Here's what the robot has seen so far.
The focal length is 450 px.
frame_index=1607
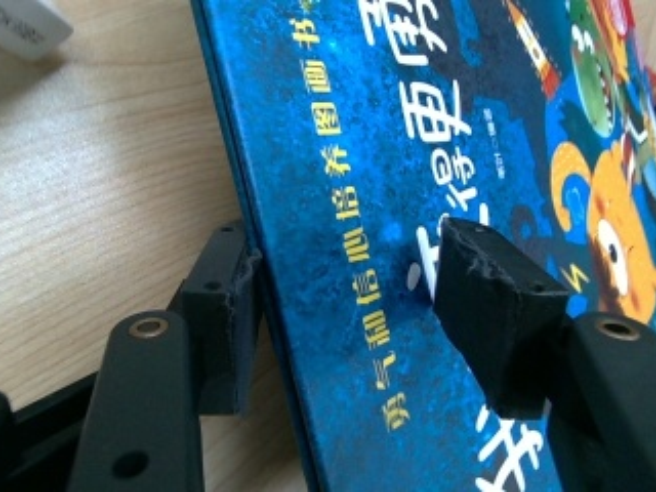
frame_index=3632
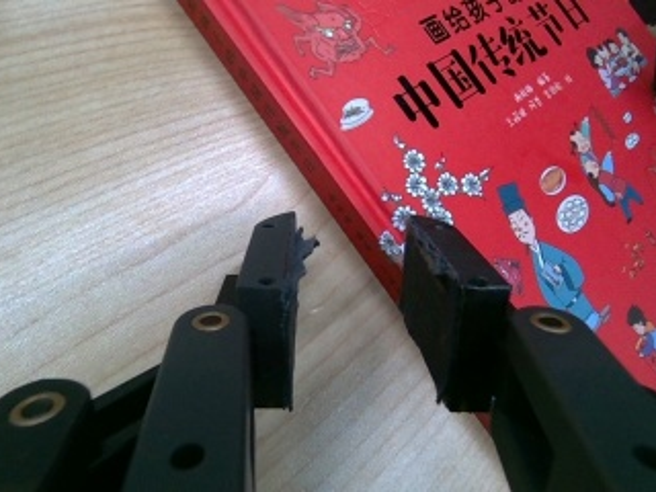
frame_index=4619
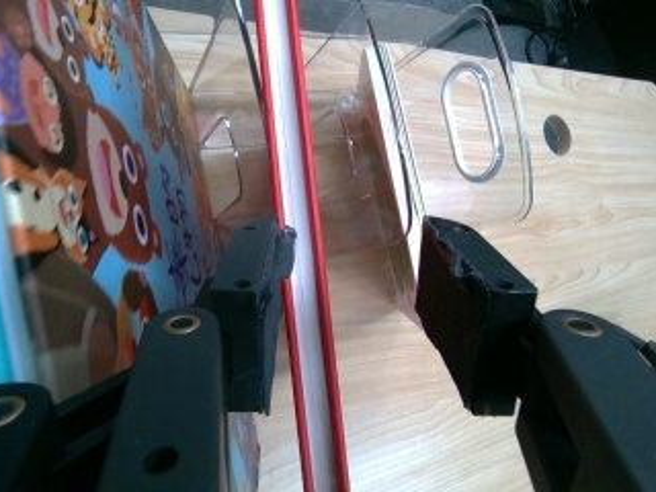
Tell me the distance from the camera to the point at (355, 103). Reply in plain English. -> The depth of the point at (355, 103) is 39.9 centimeters.
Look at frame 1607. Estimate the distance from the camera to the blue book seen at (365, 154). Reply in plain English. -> The range from the camera to the blue book seen at (365, 154) is 10.6 centimeters.
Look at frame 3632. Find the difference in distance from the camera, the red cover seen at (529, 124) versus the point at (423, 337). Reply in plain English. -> The red cover seen at (529, 124) is farther from the camera than the point at (423, 337) by 6.0 centimeters.
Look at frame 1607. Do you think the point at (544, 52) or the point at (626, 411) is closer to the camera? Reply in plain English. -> From the camera's viewpoint, the closer of the point at (544, 52) and the point at (626, 411) is the point at (626, 411).
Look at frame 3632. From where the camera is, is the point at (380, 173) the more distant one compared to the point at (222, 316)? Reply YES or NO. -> YES
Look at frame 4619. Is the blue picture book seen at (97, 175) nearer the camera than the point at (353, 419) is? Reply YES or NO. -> YES
